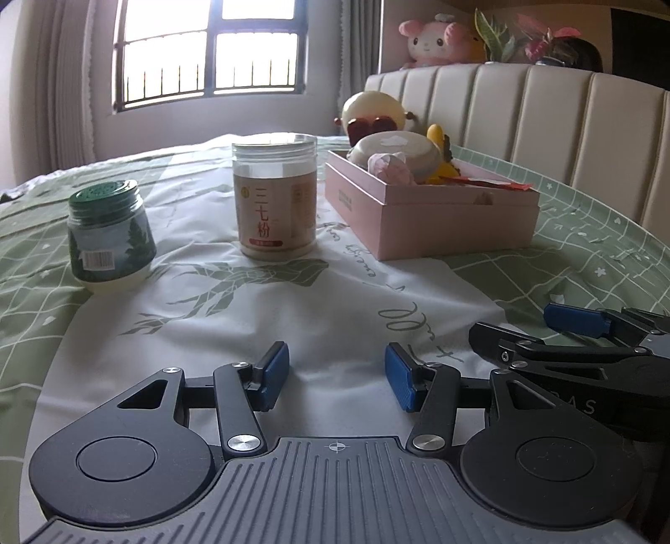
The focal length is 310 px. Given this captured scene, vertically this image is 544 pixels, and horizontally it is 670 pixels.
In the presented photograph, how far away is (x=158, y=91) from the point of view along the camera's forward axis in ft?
5.38

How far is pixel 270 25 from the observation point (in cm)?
168.9

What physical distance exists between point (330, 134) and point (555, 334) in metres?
2.27

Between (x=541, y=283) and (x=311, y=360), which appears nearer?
(x=311, y=360)

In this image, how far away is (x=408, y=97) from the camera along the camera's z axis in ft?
3.34

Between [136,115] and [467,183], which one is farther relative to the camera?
[136,115]

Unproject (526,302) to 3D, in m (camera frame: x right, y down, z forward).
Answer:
(0.145, 0.020, 0.210)

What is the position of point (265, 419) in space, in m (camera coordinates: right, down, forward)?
(-0.032, 0.063, 0.126)

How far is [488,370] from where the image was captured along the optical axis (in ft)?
0.48

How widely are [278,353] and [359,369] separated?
46 mm

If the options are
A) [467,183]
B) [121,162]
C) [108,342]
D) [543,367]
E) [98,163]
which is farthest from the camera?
[98,163]

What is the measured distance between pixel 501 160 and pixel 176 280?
2.566 feet

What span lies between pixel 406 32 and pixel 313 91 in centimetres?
100.3

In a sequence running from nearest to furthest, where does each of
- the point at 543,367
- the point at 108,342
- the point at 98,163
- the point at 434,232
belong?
the point at 543,367 → the point at 108,342 → the point at 434,232 → the point at 98,163

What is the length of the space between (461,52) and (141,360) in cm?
154.9

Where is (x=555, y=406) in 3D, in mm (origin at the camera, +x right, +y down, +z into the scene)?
(59, 36, 65)

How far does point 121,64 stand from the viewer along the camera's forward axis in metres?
1.40

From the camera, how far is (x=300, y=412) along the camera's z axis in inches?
5.10

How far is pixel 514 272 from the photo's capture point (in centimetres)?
24.7

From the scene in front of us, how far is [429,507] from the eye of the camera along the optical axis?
42 mm

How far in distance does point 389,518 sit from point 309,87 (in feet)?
7.84

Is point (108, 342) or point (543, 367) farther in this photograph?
point (108, 342)

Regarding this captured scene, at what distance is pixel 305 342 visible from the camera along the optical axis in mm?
170
